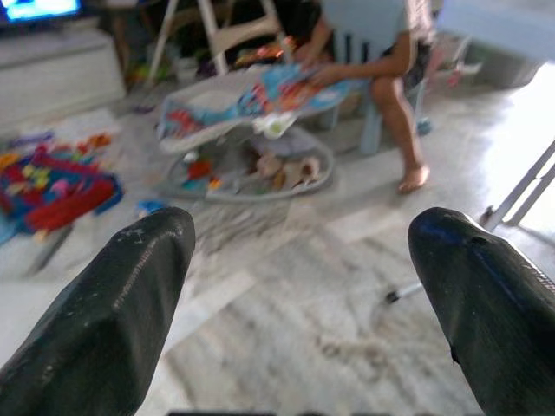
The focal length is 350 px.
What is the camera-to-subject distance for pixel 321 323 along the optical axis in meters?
0.94

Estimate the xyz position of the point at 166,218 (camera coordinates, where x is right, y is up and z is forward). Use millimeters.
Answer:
(-28, -3, 87)

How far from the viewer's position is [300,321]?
0.94 m

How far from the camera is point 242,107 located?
1345 millimetres

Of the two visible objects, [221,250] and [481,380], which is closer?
[481,380]

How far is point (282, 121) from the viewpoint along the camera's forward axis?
1.11m

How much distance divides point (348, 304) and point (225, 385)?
0.39 meters

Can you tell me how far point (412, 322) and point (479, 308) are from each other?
99.0 cm

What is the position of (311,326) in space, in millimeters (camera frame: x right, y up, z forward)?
(90, -315, 935)

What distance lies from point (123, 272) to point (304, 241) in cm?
108.2

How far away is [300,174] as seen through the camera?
131.4 centimetres

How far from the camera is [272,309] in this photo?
962 millimetres

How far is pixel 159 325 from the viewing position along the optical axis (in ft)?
0.26

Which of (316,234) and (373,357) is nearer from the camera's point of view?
(373,357)

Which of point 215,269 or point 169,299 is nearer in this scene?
point 169,299

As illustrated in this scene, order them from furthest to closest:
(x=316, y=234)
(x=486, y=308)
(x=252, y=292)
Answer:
1. (x=316, y=234)
2. (x=252, y=292)
3. (x=486, y=308)

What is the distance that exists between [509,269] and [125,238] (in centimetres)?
7.7

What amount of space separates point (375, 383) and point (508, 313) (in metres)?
0.90

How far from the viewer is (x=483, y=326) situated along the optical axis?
0.225 ft

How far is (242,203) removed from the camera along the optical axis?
1.25 metres

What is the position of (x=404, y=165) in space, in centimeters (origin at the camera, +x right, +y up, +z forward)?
(48.0, 16.0, 133.3)

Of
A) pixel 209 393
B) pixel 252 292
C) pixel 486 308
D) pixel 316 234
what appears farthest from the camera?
pixel 316 234

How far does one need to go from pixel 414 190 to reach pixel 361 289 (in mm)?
532
